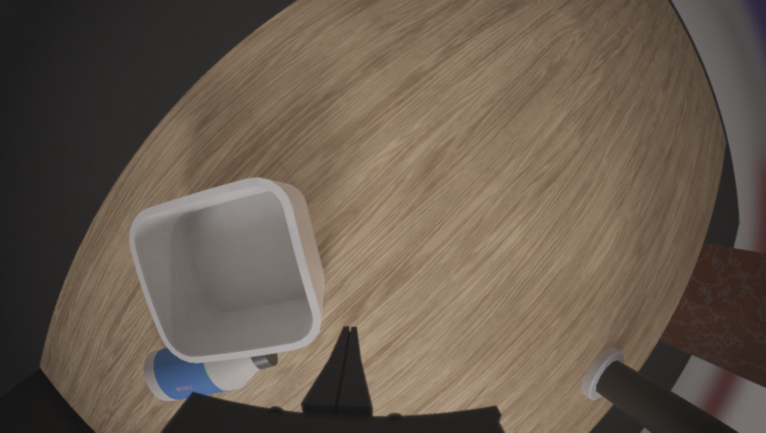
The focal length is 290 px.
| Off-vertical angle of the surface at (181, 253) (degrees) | 0 |
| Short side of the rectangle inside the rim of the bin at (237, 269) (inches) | 3.7 |
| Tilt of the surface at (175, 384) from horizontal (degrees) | 2 |
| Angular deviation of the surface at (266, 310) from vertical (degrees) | 0 |
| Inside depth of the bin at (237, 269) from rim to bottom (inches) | 3.1 |
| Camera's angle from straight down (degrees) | 11 |
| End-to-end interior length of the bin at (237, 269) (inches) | 4.2 |
